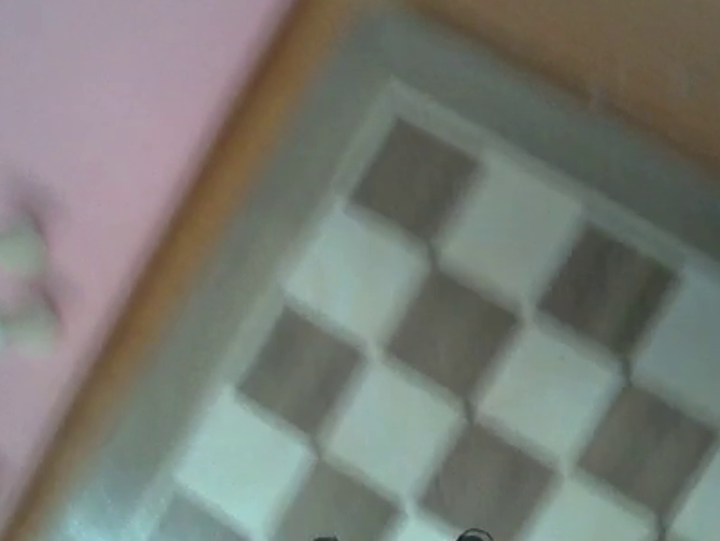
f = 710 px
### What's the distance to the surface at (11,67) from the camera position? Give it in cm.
24.1 cm

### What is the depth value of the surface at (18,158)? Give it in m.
0.237 m

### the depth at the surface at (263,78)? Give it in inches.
9.0 in

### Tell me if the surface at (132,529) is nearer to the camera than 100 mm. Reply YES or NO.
NO

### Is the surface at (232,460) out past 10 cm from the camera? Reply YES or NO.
YES

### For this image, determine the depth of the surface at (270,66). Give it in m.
0.230 m

